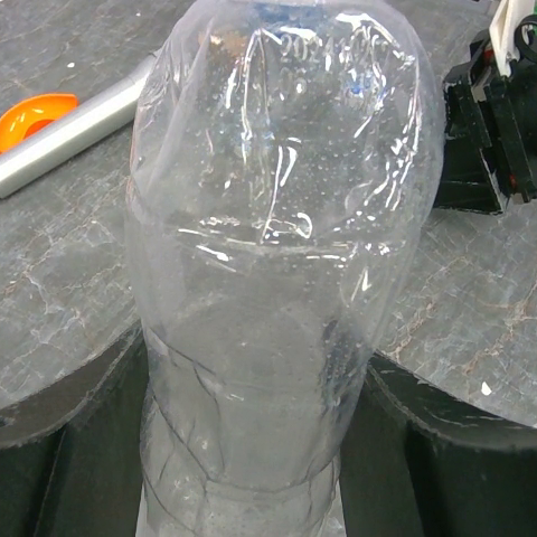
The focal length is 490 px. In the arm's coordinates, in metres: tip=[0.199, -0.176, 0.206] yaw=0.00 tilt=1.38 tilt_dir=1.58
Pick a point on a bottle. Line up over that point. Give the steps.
Bottle: pixel (286, 151)
Spot straight below the gripper: (244, 330)
Gap right in the image ≈ 0.013 m
Gap up in the image ≈ 0.015 m
Image right, in the arm's axes = (cos(yaw), sin(yaw)) = (cos(0.00), sin(0.00)) = (1.000, 0.000)
Image up, in the arm's axes = (-sin(yaw), cos(yaw)) = (0.000, 1.000)
Move = gap right · image right + gap up · image up = 0.013 · (1.000, 0.000) + 0.015 · (0.000, 1.000) = (0.013, 0.015) m
Goal = tip + move = (0.199, -0.176) + (0.013, 0.015) = (0.212, -0.161) m
Length of the move = √(0.013² + 0.015²) = 0.01985 m
Already lined up (within 0.02 m)? 0.01985 < 0.02, so yes
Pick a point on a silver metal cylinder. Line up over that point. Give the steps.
Silver metal cylinder: pixel (102, 114)
Spot straight below the gripper: (244, 330)
Gap right in the image ≈ -0.133 m
Gap up in the image ≈ 0.266 m
Image right, in the arm's axes = (cos(yaw), sin(yaw)) = (cos(0.00), sin(0.00)) = (1.000, 0.000)
Image up, in the arm's axes = (-sin(yaw), cos(yaw)) = (0.000, 1.000)
Move = gap right · image right + gap up · image up = -0.133 · (1.000, 0.000) + 0.266 · (0.000, 1.000) = (-0.133, 0.266) m
Goal = tip + move = (0.199, -0.176) + (-0.133, 0.266) = (0.066, 0.090) m
Length of the move = √((-0.133)² + 0.266²) = 0.297 m
Already lined up (within 0.02 m)? 0.297 ≥ 0.02, so no
